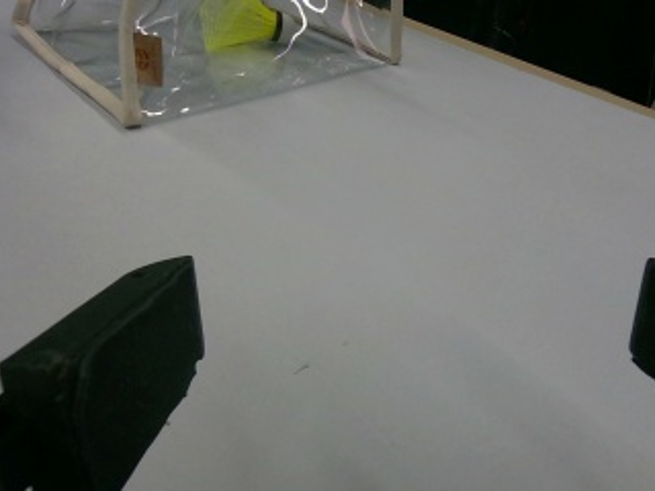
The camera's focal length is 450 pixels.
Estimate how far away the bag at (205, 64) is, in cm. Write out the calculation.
True span ≈ 28.0 cm
Edge pixels: (48, 64), (398, 64)
Span in pixels = 398 - 48 = 350 px
Distance from the camera = focal length × true span / span in pixels = 450 × 28.0 / 350 = 36.0 cm
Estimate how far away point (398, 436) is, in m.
0.149
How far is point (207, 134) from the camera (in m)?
0.285
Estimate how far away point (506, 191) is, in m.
0.272
